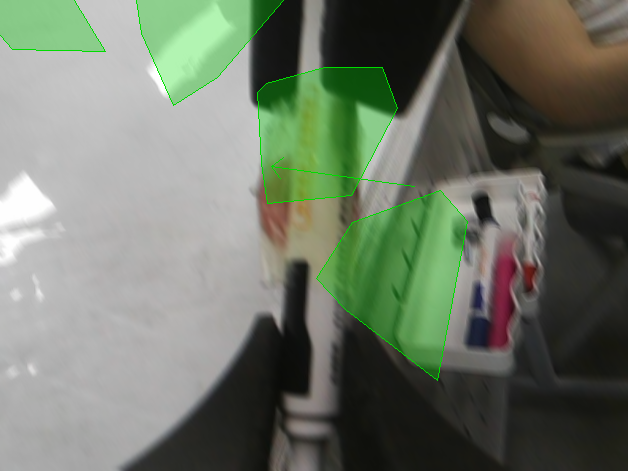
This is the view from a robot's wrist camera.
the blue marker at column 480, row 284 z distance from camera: 41.4 cm
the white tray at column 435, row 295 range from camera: 43.3 cm
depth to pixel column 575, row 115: 59.0 cm
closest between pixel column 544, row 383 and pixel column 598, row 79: pixel column 598, row 79
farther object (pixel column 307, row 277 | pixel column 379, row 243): pixel column 379, row 243
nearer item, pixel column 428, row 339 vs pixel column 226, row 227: pixel column 226, row 227
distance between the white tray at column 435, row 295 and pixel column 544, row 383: 63.2 cm
